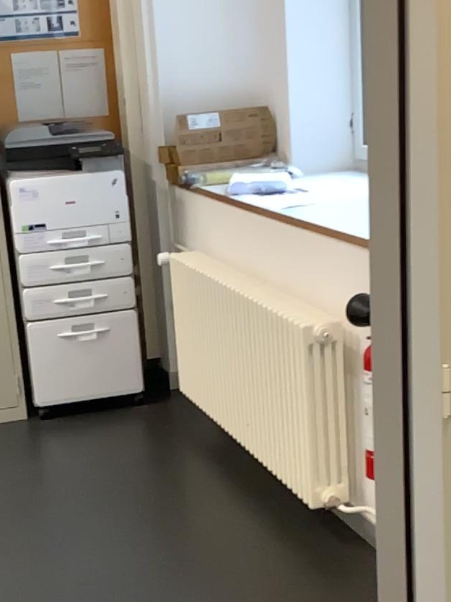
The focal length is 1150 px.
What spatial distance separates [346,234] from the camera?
12.5ft

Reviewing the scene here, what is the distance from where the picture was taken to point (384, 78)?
100 inches

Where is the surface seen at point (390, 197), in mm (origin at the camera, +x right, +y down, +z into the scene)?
(374, -234, 2642)

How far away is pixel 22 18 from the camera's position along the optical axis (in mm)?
4823

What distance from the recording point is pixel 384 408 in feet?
9.05

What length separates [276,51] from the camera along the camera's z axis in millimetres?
4979

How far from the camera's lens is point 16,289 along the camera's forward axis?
4.83 meters

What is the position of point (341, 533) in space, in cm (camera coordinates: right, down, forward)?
(37, 74, 364)

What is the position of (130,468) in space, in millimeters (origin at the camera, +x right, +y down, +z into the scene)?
(-359, 631, 4304)

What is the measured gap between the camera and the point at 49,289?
16.0 feet

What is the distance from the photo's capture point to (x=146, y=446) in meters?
4.53

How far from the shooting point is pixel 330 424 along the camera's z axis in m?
3.44
